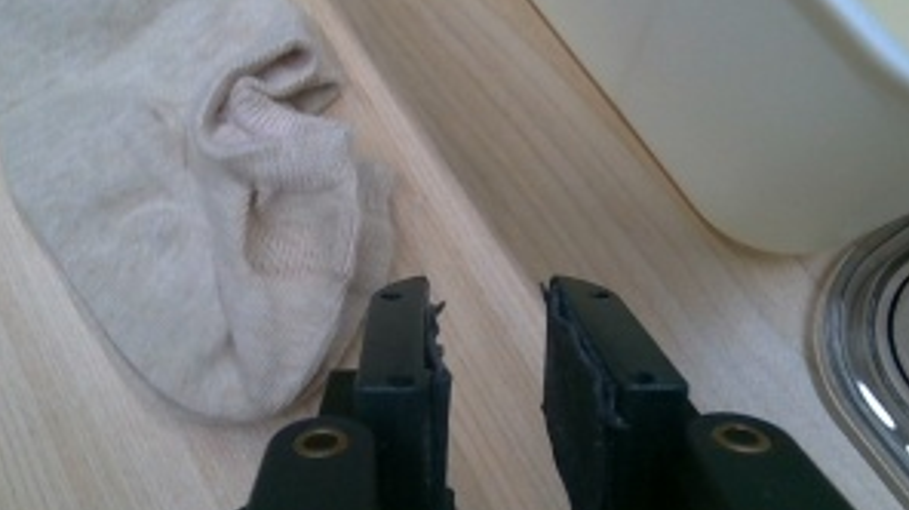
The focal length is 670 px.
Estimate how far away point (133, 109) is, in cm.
17.5
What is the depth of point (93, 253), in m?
0.165
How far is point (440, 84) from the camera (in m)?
0.173
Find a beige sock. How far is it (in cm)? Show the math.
Pixel: (204, 204)
Opposite edges: (20, 208), (323, 52)
Size in the image = √((323 − 20)² + (208 − 52)²) = 341 px
Real size ≈ 8.7 cm
Depth = focal length × real size ÷ size in the image = 670 × 8.7 ÷ 341 = 17.1 cm
